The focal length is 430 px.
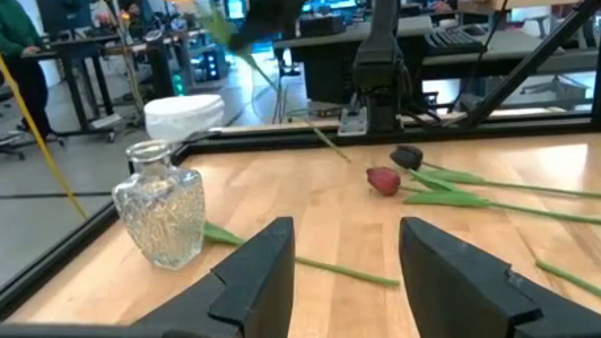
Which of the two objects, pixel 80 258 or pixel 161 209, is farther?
pixel 80 258

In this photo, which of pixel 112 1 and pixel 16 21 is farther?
pixel 112 1

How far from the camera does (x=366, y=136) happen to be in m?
0.76

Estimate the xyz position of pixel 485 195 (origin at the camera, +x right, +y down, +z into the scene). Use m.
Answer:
(0.233, 0.033, 0.527)

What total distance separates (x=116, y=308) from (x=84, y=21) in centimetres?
472.7

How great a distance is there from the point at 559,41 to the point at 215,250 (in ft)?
2.03

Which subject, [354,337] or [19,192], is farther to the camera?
[19,192]

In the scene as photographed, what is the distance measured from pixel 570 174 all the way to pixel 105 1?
4.78 meters

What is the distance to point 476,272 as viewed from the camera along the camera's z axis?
72 mm

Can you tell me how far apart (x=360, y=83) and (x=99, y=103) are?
192.51 inches

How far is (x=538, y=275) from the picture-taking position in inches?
14.53

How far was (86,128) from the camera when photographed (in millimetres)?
4732

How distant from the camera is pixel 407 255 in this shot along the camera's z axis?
0.10m

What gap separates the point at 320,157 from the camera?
727 mm

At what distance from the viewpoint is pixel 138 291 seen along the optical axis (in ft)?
1.38

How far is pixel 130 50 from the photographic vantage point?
13.927 ft

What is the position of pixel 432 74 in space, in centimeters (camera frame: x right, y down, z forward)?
(39.0, -28.0, 125.0)
